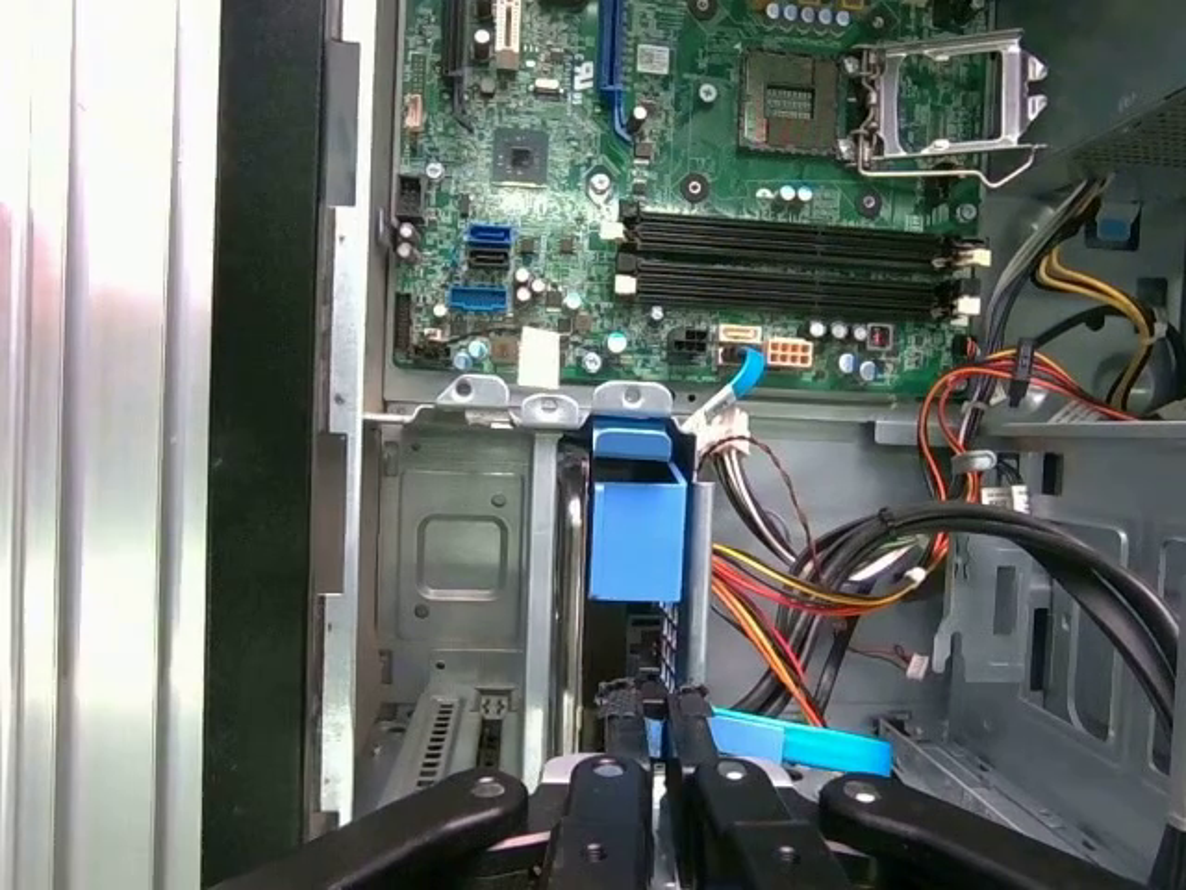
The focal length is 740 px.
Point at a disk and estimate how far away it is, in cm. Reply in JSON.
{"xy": [640, 520], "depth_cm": 16.3}
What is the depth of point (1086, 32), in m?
0.27
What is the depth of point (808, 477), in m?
0.32
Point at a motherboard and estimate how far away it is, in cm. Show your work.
Position in the image: (742, 167)
Edge pixels: (397, 181), (978, 199)
Size in the image = √((978 − 397)² + (199 − 181)²) = 581 px
Physical size ≈ 24.6 cm
Depth = focal length × physical size / size in the image = 740 × 24.6 / 581 = 31.3 cm
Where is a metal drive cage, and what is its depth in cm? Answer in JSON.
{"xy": [445, 555], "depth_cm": 31.5}
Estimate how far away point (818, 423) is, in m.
0.32
